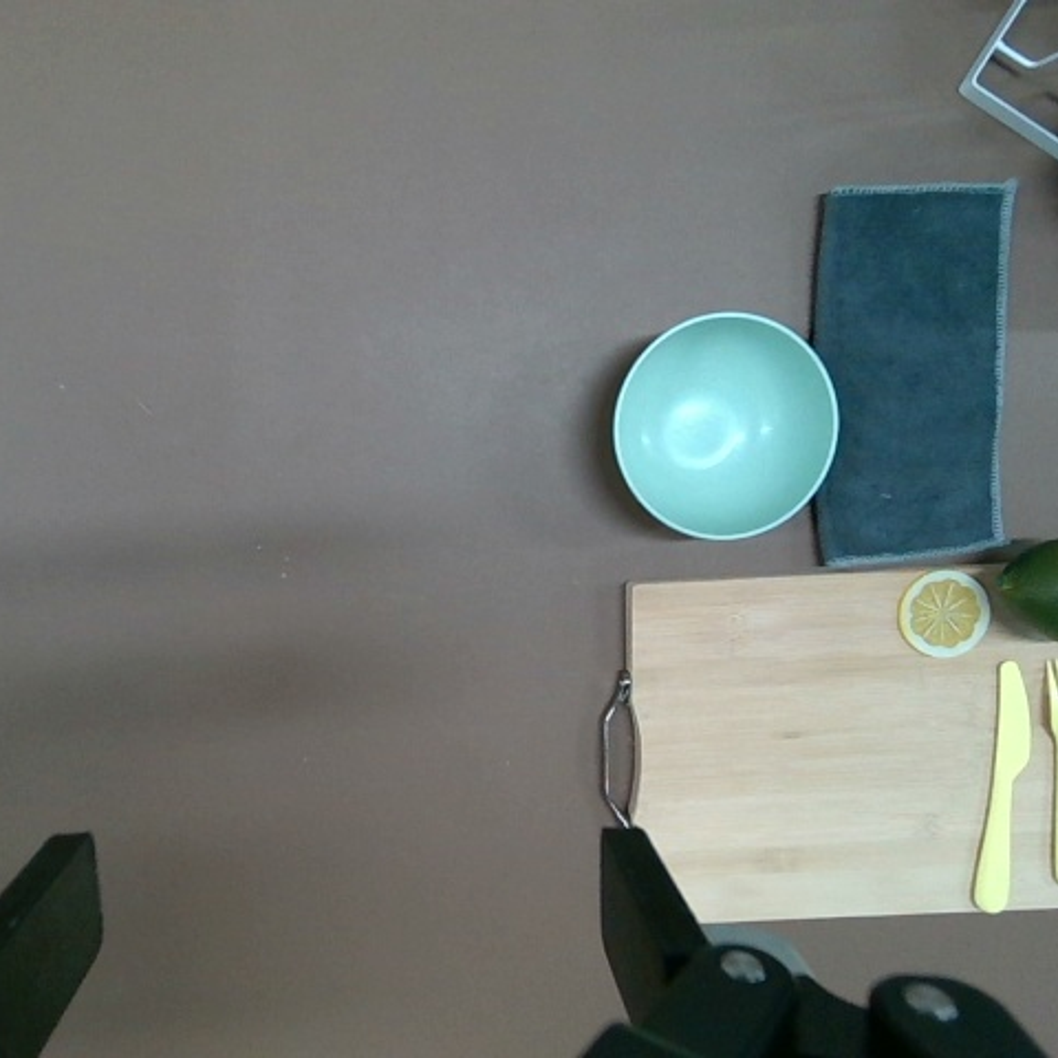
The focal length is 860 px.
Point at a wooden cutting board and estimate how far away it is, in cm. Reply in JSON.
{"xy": [816, 781], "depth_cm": 56.4}
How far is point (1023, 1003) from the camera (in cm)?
58.5
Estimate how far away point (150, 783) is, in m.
0.576
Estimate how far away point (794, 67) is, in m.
0.529
